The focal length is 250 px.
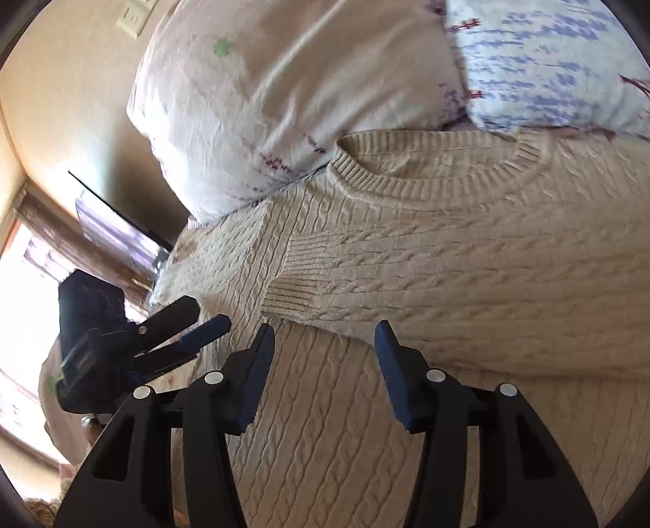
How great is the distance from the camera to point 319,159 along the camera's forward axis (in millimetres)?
278

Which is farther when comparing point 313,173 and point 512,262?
point 313,173

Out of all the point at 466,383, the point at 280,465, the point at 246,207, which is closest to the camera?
the point at 466,383

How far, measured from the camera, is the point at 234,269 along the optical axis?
29.8 cm

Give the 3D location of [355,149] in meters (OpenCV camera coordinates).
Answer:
(0.031, -0.118, 0.242)

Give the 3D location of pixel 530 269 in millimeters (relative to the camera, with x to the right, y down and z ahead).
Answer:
(113, 3, 107)

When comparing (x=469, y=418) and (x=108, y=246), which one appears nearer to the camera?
(x=469, y=418)

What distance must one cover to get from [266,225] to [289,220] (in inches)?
1.45

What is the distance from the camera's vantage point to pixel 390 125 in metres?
0.215

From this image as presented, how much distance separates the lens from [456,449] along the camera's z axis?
0.044 meters

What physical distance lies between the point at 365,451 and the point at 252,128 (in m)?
0.299

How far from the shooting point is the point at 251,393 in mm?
77

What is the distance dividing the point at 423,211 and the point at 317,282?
98 mm

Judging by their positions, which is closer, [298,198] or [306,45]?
[306,45]

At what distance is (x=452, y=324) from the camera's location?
4.86 inches

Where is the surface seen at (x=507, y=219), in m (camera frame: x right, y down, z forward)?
(0.115, -0.028, 0.129)

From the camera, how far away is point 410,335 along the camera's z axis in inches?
5.36

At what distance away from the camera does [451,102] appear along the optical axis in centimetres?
18.4

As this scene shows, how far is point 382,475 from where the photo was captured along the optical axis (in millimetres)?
97

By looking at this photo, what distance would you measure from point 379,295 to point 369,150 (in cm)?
15.1

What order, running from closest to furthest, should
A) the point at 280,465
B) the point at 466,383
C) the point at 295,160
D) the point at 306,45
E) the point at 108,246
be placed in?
the point at 466,383 → the point at 280,465 → the point at 306,45 → the point at 295,160 → the point at 108,246

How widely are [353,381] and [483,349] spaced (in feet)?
0.254

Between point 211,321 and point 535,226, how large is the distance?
0.264 metres
